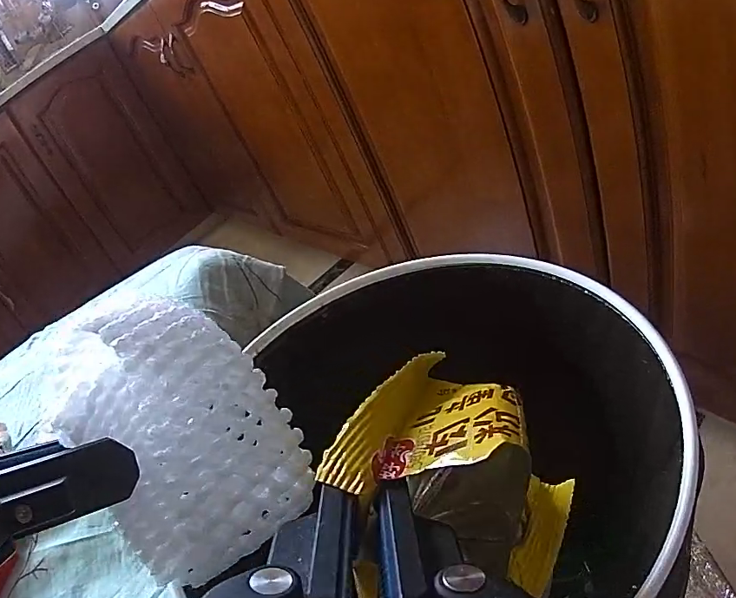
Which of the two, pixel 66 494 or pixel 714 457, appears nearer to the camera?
pixel 66 494

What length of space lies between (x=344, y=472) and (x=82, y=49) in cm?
159.9

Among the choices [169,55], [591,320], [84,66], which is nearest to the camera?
[591,320]

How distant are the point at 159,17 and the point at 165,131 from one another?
534mm

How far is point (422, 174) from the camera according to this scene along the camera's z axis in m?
0.742

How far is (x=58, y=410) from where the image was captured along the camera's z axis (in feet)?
0.446

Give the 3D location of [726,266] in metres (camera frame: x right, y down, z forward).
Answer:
(0.352, -0.038, 0.440)

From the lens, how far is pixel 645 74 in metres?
0.386

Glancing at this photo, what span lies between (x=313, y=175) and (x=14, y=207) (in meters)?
0.954

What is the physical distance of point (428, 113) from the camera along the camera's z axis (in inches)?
25.00

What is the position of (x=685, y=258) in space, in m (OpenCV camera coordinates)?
(0.325, -0.047, 0.479)

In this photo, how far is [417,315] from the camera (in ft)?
0.853

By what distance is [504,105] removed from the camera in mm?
533

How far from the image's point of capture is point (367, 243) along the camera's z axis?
1.018m

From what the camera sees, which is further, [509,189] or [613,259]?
[509,189]

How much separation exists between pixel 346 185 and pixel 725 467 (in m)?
0.737

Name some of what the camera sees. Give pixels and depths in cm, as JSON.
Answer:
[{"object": "black liner", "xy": [678, 436], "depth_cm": 14.8}]

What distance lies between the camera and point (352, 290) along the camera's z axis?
0.257 m
